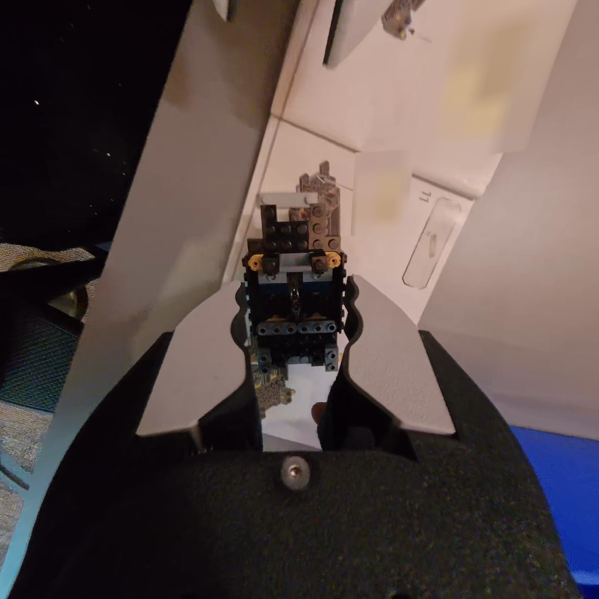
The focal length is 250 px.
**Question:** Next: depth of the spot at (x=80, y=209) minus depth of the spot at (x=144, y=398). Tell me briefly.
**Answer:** Measured from the camera, the spot at (x=80, y=209) sits behind the spot at (x=144, y=398) by 126 mm.

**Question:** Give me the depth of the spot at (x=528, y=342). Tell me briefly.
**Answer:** The spot at (x=528, y=342) sits 174 mm from the camera.

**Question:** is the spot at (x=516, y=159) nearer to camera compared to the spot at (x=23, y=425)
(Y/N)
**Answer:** Y

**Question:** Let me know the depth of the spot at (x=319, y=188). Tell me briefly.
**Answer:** The range from the camera to the spot at (x=319, y=188) is 145 mm.

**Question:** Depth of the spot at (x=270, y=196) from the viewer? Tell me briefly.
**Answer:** The distance from the camera to the spot at (x=270, y=196) is 142 mm.

